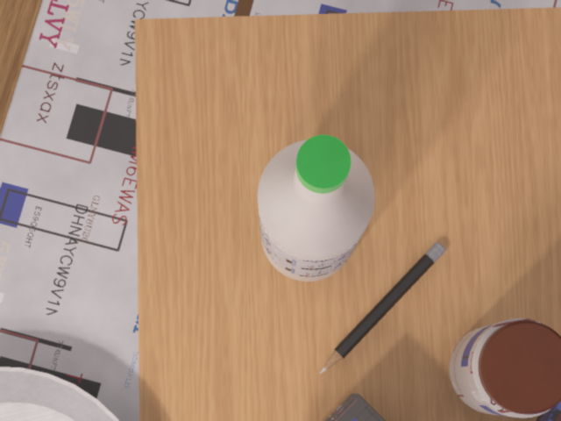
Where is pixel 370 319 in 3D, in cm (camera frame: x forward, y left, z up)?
(89.6, -7.1, -8.6)

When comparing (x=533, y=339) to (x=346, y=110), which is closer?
(x=533, y=339)

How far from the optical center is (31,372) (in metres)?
0.854

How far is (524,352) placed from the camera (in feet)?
2.531

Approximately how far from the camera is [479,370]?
30.69 inches

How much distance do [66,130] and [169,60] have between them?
10.2 cm

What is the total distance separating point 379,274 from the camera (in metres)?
0.912

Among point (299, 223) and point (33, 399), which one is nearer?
point (299, 223)

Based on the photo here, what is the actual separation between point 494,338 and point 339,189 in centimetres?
19.5

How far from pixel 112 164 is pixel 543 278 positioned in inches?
14.19

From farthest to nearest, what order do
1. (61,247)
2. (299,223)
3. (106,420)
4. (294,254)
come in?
(61,247), (106,420), (294,254), (299,223)

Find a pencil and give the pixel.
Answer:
(385,304)

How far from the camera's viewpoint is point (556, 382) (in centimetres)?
76.8

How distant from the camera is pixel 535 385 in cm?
76.8

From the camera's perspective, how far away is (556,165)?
3.038 feet

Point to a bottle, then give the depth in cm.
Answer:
[314,207], 67.8 cm

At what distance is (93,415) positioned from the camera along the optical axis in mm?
866

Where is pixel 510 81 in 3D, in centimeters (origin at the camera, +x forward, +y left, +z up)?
(93.7, -19.0, 10.7)

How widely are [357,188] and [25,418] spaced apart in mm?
358
